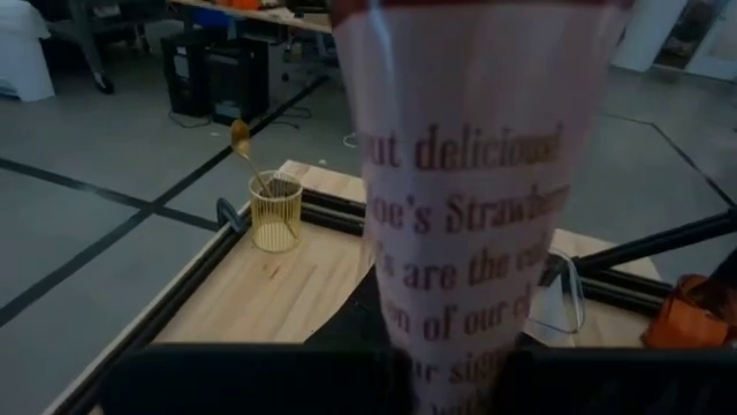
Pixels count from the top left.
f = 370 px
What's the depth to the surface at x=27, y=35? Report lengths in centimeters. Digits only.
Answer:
247.2
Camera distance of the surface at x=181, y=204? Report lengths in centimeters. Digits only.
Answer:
202.5
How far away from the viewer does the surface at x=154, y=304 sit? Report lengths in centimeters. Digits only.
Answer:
47.0
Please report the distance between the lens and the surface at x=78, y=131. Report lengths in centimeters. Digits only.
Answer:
247.0
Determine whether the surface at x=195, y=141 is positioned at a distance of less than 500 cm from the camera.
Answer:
Yes
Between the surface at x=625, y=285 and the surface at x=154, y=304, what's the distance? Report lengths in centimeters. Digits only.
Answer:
72.4
